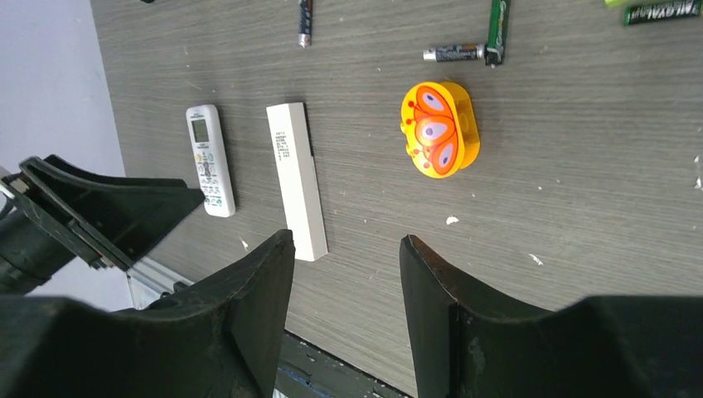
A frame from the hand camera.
Q: From the TCP, which is closer: the battery at column 464, row 51 or the long white remote control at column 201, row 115?
A: the battery
